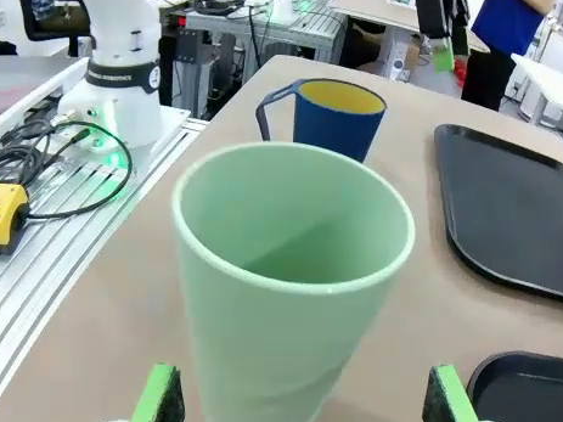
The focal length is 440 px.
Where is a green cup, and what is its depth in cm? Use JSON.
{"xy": [285, 300], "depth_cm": 12.5}
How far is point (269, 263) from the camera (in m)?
0.22
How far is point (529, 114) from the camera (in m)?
3.62
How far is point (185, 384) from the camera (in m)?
0.26
